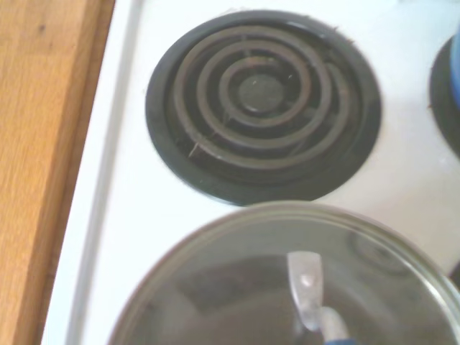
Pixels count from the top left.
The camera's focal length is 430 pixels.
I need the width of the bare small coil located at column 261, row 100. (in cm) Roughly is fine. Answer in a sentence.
Measured across, the bare small coil located at column 261, row 100 comes to 15 centimeters.
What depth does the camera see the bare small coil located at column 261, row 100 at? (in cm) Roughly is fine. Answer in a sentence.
In this image, the depth of the bare small coil located at column 261, row 100 is roughly 35 centimeters.
